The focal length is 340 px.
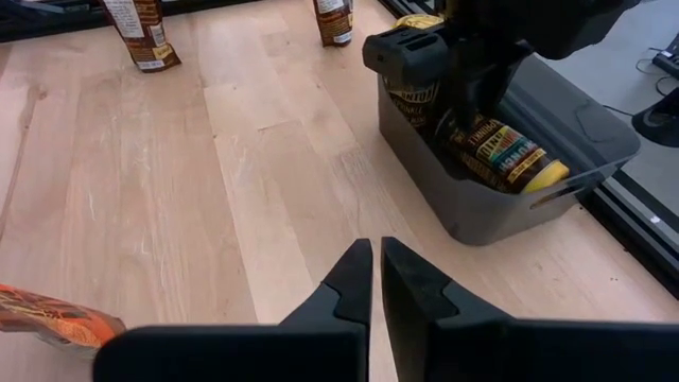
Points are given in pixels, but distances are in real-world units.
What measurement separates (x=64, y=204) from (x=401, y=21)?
339 mm

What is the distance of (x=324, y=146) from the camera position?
357mm

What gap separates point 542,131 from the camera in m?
0.327

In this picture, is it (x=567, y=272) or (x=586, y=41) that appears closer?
(x=586, y=41)

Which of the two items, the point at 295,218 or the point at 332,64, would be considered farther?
the point at 332,64

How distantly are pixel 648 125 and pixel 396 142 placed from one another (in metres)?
1.786

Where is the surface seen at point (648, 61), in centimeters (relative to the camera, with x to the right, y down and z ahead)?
(169.7, -72.5, 188.7)

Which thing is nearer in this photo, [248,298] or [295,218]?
[248,298]

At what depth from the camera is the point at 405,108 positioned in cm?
30.7

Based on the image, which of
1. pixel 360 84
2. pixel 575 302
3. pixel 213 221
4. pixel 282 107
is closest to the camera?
pixel 575 302

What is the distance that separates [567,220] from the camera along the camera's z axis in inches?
11.90

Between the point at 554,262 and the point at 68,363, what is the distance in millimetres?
366

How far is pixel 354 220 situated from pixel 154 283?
0.168 metres

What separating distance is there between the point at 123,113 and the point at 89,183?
0.104m

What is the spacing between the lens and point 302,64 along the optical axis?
0.450 meters

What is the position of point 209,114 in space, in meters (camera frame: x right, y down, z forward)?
(-0.150, -0.089, 0.390)

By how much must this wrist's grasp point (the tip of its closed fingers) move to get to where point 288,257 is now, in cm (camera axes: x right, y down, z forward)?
(-5.4, 3.4, 17.2)

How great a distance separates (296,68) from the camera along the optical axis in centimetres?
44.5

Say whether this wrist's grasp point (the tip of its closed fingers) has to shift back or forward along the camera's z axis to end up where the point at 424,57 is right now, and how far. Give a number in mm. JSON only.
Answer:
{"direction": "forward", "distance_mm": 117}

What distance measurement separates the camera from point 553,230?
0.970 ft

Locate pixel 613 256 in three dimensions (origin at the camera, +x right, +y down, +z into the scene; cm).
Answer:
(22.4, 5.2, 28.0)

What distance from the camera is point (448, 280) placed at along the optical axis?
0.248 feet

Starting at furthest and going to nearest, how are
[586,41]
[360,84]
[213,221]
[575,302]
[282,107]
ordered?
1. [360,84]
2. [282,107]
3. [213,221]
4. [575,302]
5. [586,41]

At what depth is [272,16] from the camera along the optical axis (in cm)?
53.1

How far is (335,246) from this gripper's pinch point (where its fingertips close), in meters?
0.180

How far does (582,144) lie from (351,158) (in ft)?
0.667

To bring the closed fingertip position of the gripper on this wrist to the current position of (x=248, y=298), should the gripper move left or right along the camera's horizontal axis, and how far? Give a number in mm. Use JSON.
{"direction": "left", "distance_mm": 81}
